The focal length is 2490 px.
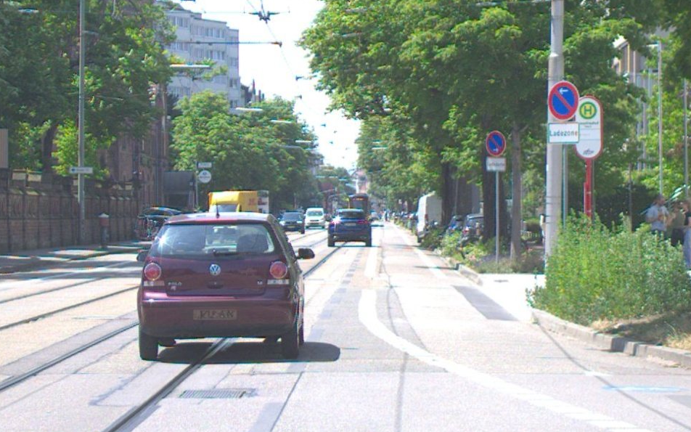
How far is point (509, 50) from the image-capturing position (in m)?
58.6

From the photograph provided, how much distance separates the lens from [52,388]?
71.7 ft

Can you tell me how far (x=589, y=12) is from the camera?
64.7 metres

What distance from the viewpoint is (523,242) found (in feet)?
227

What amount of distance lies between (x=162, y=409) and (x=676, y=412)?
399 cm

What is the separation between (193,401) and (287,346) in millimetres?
4127

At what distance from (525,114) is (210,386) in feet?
132

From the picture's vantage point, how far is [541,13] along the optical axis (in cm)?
6126

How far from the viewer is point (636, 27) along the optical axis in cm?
5881

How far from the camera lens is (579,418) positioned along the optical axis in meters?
18.2

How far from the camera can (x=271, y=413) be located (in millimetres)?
18980

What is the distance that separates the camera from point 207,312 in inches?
930

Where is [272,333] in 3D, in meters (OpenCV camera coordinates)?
(-0.71, 1.14, 24.10)

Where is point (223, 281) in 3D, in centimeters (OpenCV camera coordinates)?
(-118, 63, 2404)

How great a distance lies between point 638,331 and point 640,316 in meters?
1.59

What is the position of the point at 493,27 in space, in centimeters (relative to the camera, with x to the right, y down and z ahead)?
(347, -435, 5813)
